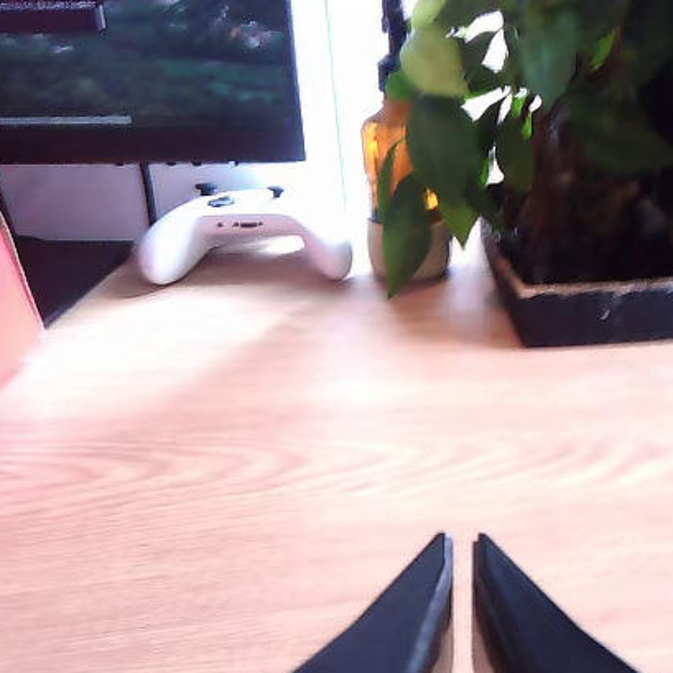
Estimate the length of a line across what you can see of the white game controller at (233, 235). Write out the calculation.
Actual size: about 14.7 cm
Opposite edges: (141, 238), (345, 232)
Apparent size = sqrt((345 - 141)^2 + (238 - 232)^2) = 204 px
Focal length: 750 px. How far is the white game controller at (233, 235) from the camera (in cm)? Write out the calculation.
Distance from the camera = focal length * actual size / apparent size = 750 * 14.7 / 204 = 54.0 cm
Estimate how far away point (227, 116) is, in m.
0.415
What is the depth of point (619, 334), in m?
0.455
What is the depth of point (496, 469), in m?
0.356
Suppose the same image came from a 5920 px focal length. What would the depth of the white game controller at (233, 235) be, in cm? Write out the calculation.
Distance from the camera = focal length * actual size / apparent size = 5920 * 14.7 / 204 = 426.6 cm
